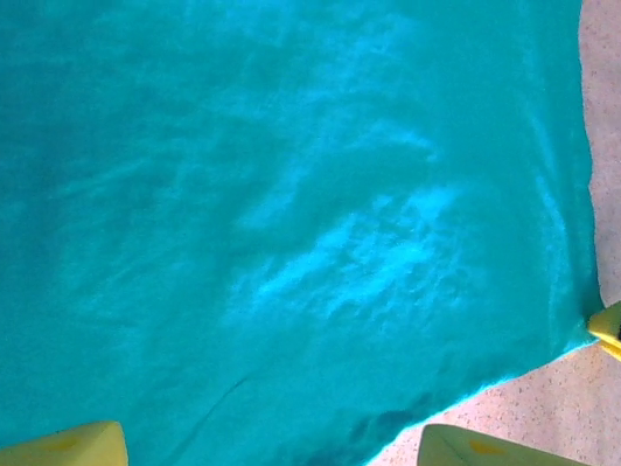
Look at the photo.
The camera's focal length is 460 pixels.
(1) What's the planar correction from the current tool axis to the teal cloth at (243,234), in millimetres? Count right and up as positive.
Solution: -13, 1
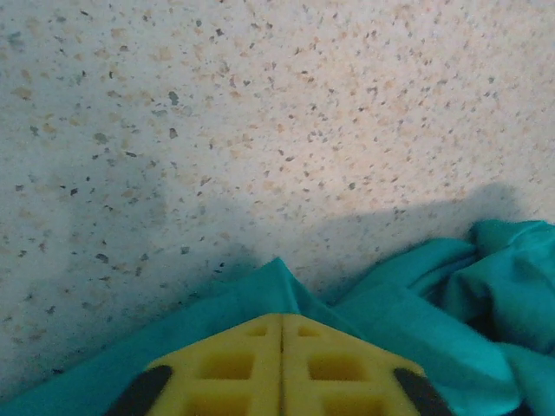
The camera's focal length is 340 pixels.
(2) What's the planar correction from the current tool axis to the teal cloth at (276,279), in millimetres? Count right and up as positive.
Solution: -2, 6
